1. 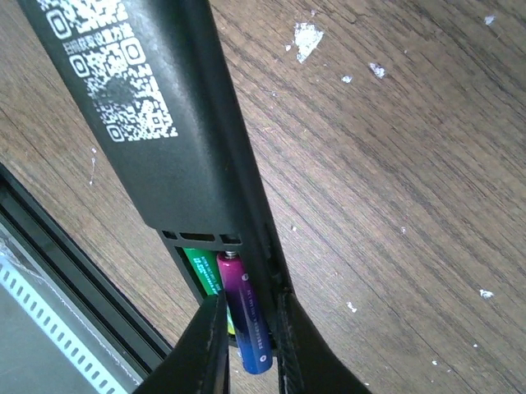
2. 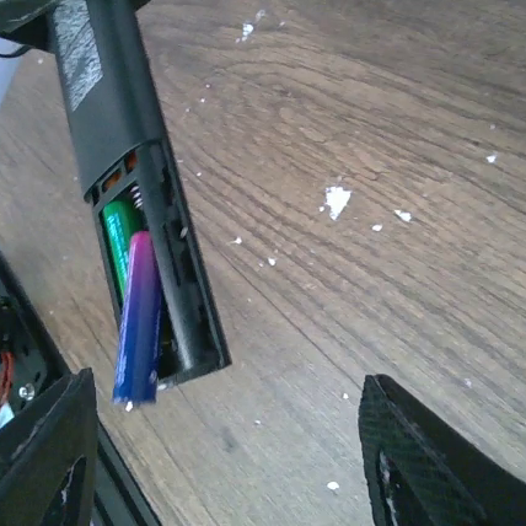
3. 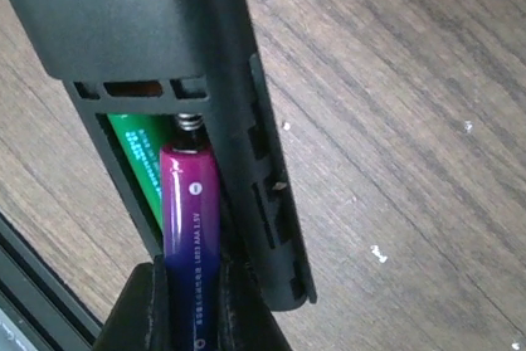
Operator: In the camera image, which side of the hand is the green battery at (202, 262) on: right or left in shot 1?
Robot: Left.
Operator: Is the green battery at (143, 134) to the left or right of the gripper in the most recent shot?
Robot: Left.
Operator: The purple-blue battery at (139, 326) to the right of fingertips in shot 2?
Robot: Nope.
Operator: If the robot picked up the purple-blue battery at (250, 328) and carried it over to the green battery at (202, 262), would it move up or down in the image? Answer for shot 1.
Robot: Up.
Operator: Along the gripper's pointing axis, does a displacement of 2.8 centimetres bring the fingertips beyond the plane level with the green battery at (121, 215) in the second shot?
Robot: Nope.
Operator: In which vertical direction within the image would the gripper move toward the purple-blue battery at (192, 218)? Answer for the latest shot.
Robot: Up.
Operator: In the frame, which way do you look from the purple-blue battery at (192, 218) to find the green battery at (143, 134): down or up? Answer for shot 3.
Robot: Up.
